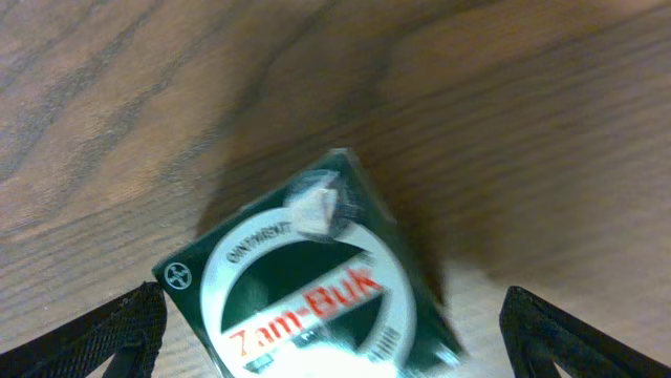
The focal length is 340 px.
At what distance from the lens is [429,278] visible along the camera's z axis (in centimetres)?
10.8

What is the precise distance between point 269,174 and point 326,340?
0.053m

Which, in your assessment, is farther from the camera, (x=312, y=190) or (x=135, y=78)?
(x=135, y=78)

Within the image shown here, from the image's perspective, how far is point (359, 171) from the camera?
8.4 cm

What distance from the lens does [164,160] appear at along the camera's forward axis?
0.115 meters

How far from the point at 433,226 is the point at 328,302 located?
0.136ft

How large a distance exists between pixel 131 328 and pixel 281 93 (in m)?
0.075

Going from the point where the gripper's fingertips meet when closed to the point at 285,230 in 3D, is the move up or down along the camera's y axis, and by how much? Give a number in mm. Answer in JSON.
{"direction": "up", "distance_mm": 24}

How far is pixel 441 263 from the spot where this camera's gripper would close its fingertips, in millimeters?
38

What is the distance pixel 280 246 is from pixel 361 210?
0.073 feet

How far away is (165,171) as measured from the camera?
0.378 feet

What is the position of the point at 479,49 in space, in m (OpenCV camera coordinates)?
(0.042, -0.039, 0.097)

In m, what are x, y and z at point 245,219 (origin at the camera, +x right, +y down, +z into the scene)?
(-0.022, 0.008, 0.088)

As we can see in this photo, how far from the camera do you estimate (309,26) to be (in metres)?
0.103

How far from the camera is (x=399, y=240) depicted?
86 mm

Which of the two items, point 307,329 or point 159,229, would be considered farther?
point 159,229

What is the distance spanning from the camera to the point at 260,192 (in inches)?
4.39

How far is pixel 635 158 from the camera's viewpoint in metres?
0.096

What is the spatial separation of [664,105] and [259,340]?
127 mm

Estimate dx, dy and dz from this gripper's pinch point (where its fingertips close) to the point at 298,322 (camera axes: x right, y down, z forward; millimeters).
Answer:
(-9, 0, -7)

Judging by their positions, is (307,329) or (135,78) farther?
(135,78)

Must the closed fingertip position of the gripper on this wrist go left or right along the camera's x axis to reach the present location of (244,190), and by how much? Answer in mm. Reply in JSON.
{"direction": "left", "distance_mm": 29}

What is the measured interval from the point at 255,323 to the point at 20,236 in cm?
10.5

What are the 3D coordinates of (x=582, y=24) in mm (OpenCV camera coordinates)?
(69, -45, 93)

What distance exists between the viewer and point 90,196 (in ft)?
0.394
